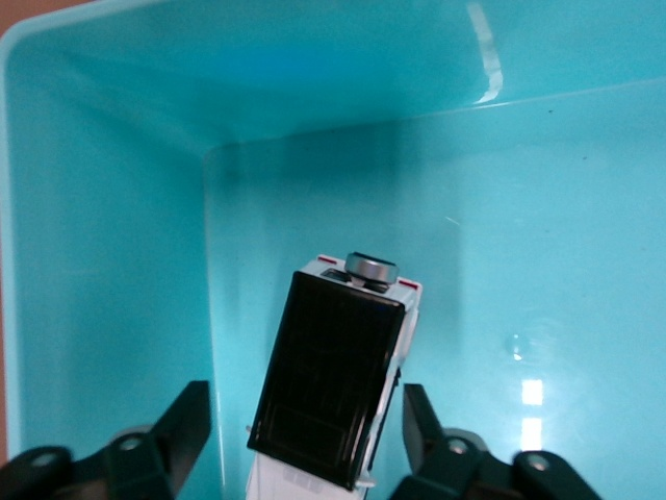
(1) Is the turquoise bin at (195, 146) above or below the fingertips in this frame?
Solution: The turquoise bin at (195, 146) appears above the fingertips in the frame.
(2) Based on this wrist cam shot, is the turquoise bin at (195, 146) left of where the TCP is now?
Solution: Yes.
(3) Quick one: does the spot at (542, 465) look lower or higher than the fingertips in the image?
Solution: The spot at (542, 465) is lower in the image.
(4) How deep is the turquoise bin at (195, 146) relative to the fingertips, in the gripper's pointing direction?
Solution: It's 0.059 m.
